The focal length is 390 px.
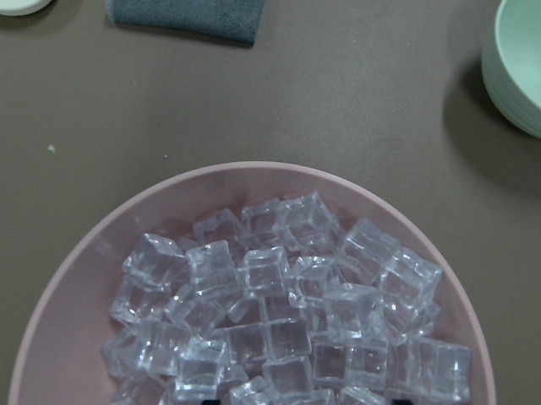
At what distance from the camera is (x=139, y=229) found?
0.649 ft

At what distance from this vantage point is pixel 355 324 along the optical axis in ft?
0.636

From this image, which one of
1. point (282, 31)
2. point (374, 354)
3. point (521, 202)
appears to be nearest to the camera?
point (374, 354)

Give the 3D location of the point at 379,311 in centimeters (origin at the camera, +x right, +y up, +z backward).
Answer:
(5.3, -5.4, -19.2)

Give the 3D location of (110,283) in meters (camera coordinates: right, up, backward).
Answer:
(-0.084, -0.043, -0.204)

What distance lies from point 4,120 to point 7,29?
0.083m

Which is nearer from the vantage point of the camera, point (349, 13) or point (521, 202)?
point (521, 202)

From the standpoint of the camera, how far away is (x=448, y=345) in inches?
7.02

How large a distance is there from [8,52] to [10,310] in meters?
0.202

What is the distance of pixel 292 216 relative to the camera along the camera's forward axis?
0.678 ft

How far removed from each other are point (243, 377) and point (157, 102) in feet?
0.689

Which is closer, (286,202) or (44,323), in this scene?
(44,323)

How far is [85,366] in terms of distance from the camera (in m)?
0.199

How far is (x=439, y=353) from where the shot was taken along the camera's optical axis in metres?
0.179

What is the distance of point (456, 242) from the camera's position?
11.18 inches

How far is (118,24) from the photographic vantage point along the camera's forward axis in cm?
32.2

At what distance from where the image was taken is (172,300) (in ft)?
0.686

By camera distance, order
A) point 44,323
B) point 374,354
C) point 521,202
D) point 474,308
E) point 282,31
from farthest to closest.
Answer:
1. point 282,31
2. point 521,202
3. point 474,308
4. point 374,354
5. point 44,323

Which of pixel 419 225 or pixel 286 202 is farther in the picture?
pixel 419 225

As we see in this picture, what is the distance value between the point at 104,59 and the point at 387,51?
0.760 feet

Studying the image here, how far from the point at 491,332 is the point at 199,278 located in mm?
205

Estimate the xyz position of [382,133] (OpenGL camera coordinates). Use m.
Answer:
(0.087, 0.053, -0.305)

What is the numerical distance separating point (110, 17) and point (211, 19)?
8.3 centimetres
